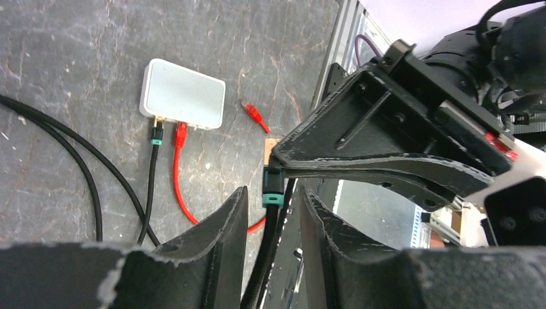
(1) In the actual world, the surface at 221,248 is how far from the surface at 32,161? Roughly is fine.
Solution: 307 millimeters.
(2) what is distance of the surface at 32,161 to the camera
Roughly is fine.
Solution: 275 millimeters.
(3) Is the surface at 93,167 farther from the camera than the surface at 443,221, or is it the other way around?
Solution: The surface at 443,221.
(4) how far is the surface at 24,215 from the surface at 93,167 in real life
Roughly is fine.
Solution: 73 millimeters.
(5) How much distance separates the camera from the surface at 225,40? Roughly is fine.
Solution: 428 millimeters.
